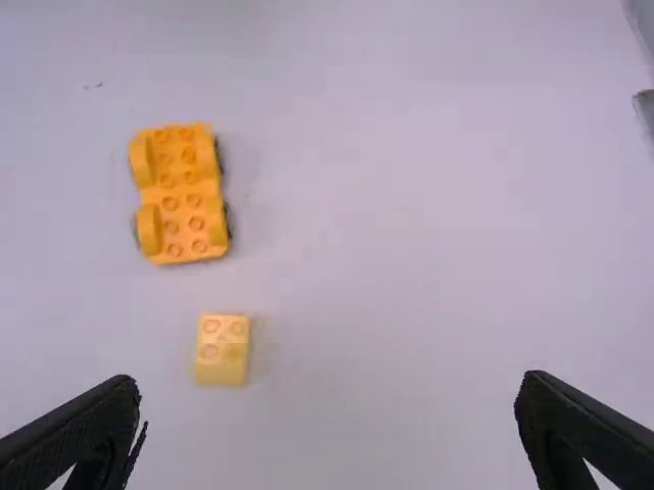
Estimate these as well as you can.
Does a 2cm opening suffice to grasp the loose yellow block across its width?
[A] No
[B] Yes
A
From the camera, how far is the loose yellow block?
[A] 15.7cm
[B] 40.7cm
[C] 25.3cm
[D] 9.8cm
C
